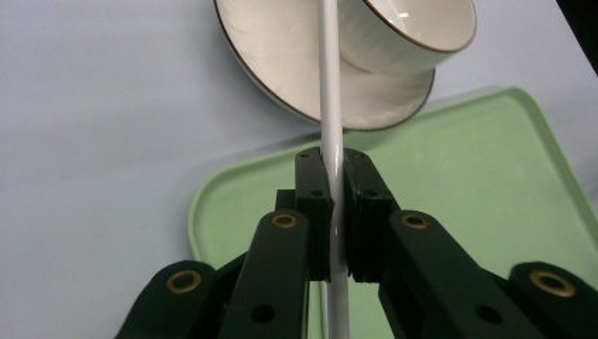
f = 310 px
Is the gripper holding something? Yes, a thin rod.
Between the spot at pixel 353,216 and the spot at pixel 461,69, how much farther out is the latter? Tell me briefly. Approximately 23.5 cm.
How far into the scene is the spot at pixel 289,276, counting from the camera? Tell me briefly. Estimated at 5.6 cm.
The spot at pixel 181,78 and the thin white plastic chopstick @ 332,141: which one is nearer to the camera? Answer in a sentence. It looks like the thin white plastic chopstick @ 332,141 is nearer.
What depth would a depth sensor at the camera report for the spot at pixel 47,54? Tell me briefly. Around 16.9 cm.
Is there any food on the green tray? No, none is visible.
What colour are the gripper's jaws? The gripper's jaws are black.
